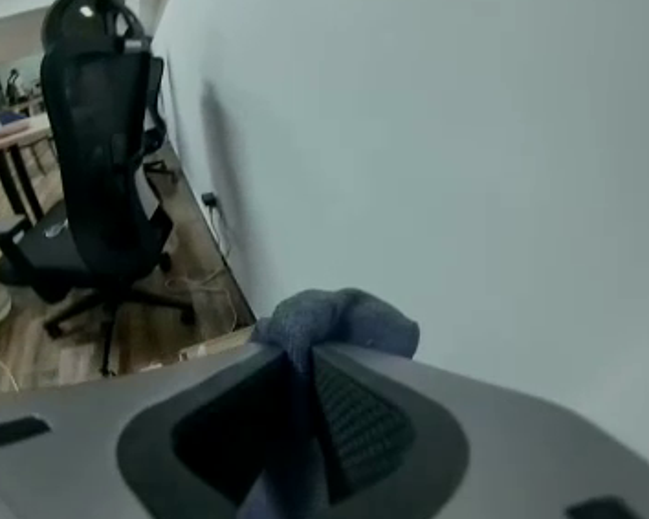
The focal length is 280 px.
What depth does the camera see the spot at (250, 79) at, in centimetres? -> About 44.1 centimetres.
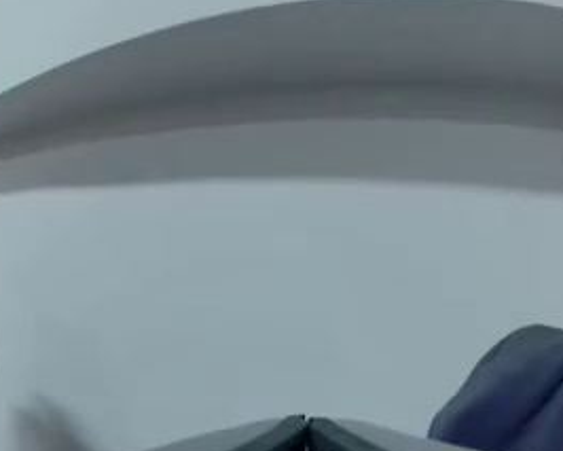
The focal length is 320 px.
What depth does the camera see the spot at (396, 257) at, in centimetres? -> About 39.8 centimetres.
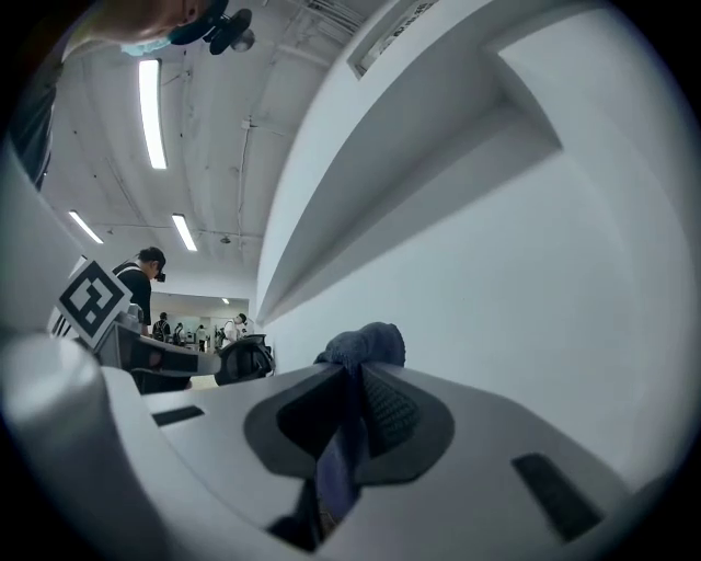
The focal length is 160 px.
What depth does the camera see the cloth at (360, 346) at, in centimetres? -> About 10.6 centimetres.
